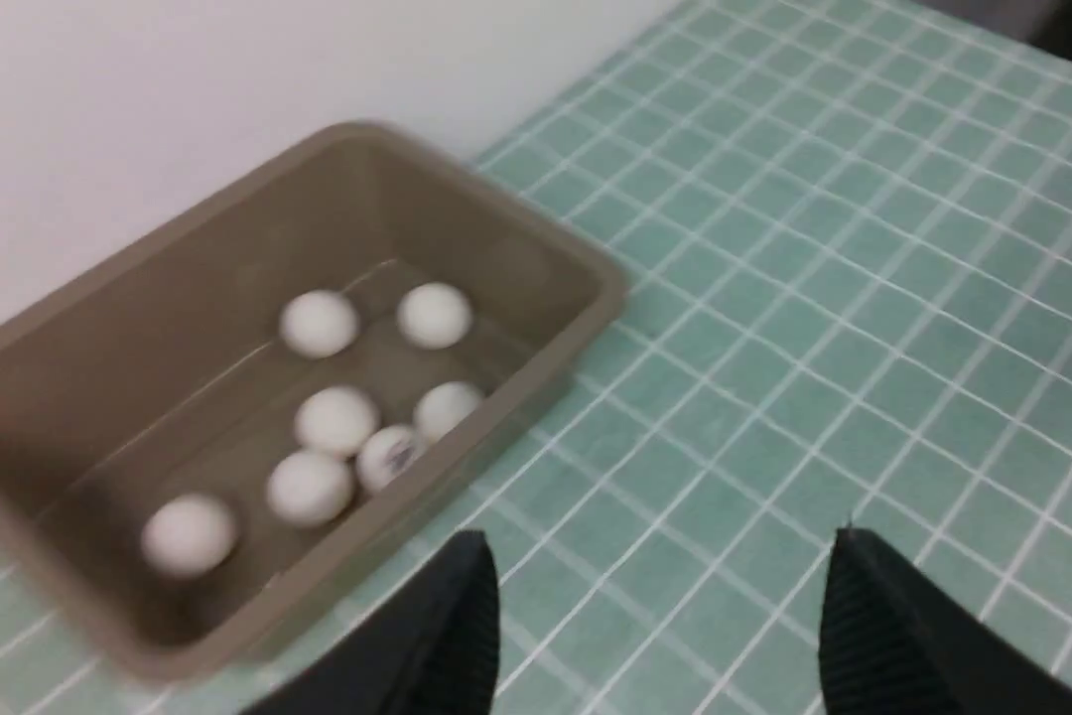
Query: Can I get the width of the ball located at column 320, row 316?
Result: 4.2 cm
